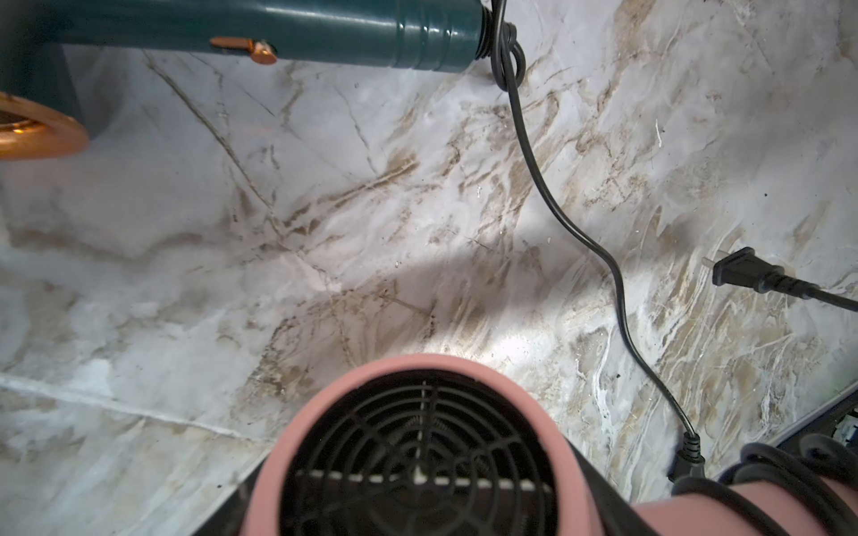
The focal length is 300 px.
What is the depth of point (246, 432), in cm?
16.3
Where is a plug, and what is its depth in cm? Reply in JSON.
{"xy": [689, 464], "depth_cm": 25.5}
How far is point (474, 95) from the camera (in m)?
0.172
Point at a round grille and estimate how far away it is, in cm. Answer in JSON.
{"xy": [421, 456], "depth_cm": 7.1}
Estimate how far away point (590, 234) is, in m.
0.208
